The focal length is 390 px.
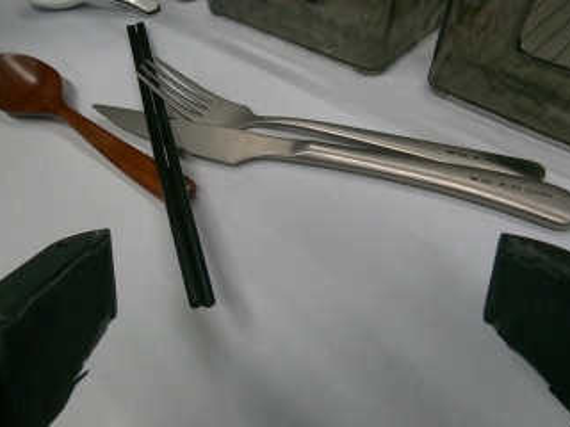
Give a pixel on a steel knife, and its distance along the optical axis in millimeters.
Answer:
[346,153], 172 millimeters

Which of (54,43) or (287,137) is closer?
(287,137)

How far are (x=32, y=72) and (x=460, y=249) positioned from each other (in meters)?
0.247

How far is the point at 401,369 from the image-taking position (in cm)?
12.1

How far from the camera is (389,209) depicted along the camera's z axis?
15.9 centimetres

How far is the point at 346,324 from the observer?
131 mm

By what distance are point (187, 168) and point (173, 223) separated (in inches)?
1.77

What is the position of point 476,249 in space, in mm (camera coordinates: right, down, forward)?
(69, 13, 144)

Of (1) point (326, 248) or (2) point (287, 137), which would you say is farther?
(2) point (287, 137)

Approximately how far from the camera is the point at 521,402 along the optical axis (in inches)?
4.47

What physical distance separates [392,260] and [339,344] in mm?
38

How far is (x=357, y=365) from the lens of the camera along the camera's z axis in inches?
4.82

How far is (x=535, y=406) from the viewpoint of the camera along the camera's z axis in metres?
0.113

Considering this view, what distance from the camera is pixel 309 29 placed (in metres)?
0.223

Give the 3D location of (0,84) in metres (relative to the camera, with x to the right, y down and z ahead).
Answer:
(-0.167, -0.076, 0.215)

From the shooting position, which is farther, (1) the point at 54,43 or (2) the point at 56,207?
(1) the point at 54,43

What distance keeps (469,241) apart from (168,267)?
0.374 ft

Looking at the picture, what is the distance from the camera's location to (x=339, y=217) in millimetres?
158
